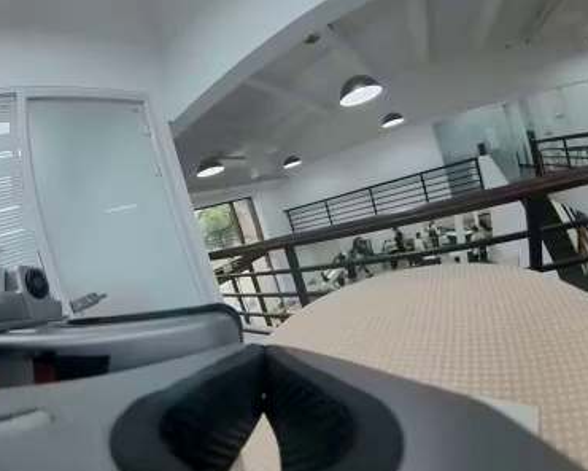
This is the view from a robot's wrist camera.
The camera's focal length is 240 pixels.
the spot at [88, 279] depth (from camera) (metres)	1.2
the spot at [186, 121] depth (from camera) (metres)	1.9
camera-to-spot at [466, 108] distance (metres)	5.6
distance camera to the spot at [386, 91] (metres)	6.1
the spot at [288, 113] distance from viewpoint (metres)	6.0
